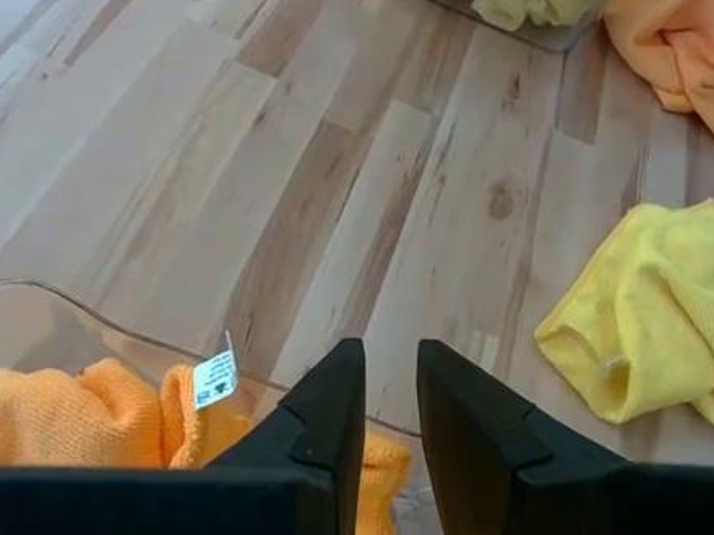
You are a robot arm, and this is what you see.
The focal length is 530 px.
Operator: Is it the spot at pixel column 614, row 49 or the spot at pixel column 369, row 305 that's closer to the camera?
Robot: the spot at pixel column 369, row 305
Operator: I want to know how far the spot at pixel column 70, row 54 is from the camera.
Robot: around 15.0 inches
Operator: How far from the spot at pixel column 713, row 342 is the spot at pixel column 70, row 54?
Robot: around 19.4 inches
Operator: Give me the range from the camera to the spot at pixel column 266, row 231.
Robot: around 14.0 inches
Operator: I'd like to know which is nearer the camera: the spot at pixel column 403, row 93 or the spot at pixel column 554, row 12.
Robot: the spot at pixel column 403, row 93
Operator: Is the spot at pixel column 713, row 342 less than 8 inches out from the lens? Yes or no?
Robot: no
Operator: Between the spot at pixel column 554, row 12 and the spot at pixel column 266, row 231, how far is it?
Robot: around 14.3 inches
